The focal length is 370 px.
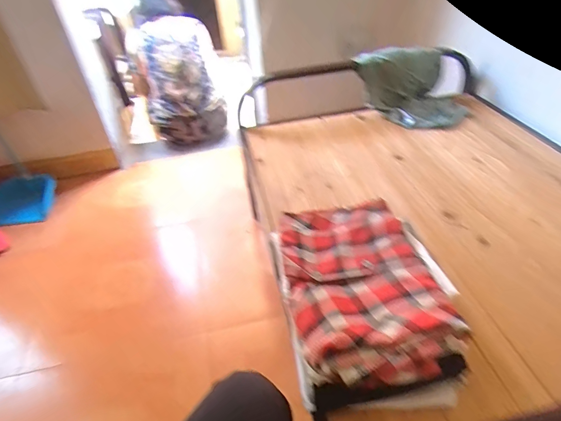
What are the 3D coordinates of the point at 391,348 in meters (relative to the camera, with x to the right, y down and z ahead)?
(0.139, 0.172, 0.459)

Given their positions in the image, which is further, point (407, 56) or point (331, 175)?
point (407, 56)

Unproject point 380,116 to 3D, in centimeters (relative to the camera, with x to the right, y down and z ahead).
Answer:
(31.4, -29.6, 115.0)

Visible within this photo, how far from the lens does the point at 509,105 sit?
116.4 cm

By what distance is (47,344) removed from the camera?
3.552 ft

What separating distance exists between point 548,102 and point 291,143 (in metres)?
0.786

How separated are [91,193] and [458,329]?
159.3 cm

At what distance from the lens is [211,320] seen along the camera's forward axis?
3.652 feet

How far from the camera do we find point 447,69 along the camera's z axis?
1170 millimetres

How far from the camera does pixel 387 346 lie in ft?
1.508

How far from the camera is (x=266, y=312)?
1132 millimetres

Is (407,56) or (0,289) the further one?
(0,289)

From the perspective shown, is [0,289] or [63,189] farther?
[63,189]

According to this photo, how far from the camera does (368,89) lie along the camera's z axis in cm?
118.2

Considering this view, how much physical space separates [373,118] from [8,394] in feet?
4.217

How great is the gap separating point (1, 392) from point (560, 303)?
1282mm

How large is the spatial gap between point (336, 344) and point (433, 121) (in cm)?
85.5

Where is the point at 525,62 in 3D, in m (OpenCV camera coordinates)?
(0.737, -0.446, 1.102)

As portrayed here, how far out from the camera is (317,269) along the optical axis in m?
0.581

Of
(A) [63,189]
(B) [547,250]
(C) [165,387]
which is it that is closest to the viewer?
(B) [547,250]

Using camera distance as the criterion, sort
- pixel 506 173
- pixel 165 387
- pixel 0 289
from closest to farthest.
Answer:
pixel 506 173
pixel 165 387
pixel 0 289

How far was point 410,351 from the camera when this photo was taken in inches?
17.75

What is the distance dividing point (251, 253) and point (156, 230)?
1.422 ft
